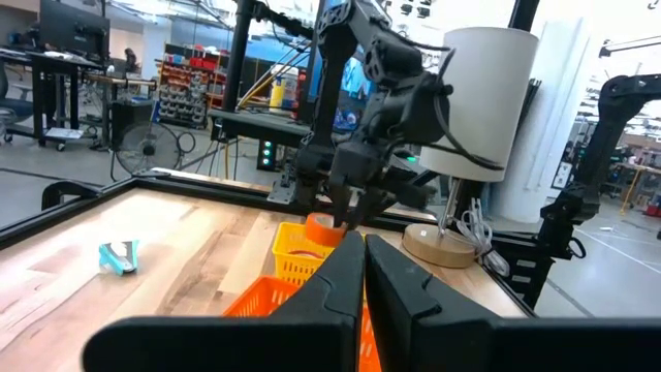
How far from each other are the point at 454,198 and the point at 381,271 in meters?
0.650

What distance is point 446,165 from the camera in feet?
1.935

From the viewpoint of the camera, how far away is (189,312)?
377mm

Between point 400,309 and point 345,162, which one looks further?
point 345,162

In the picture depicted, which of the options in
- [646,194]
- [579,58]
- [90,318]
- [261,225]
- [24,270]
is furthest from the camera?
[646,194]

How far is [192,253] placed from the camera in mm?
503

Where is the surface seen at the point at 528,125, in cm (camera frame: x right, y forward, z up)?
(213.1, 363.8, 69.8)

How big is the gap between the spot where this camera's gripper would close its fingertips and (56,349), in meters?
0.345

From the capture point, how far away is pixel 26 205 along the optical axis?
229.8cm

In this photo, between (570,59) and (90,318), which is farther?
(570,59)

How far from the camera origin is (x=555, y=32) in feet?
11.331

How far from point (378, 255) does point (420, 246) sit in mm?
583

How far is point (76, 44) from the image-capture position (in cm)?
349.5

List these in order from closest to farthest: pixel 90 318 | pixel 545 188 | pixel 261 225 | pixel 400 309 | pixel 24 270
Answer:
pixel 400 309 < pixel 90 318 < pixel 24 270 < pixel 261 225 < pixel 545 188

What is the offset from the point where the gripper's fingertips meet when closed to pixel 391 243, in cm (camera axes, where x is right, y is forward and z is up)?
(11.0, 58.0, -9.2)

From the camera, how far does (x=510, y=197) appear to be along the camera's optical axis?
3822 mm

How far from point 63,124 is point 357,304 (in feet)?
15.545

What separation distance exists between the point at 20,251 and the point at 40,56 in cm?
418.9

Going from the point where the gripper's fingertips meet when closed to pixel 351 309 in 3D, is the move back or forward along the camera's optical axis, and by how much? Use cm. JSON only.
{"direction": "back", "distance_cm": 4.8}

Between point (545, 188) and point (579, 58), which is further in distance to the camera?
point (545, 188)

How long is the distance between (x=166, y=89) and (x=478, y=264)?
4.387 m

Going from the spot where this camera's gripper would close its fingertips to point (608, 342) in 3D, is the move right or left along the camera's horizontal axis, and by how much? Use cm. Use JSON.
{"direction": "right", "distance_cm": 1.9}

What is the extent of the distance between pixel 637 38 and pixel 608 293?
311.0cm

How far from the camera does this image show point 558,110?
3508mm

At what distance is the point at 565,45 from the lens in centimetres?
344.0

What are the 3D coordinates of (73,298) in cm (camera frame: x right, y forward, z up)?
(-28.6, 36.4, -12.0)

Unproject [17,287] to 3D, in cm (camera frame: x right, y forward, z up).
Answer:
(-34.6, 36.2, -10.8)
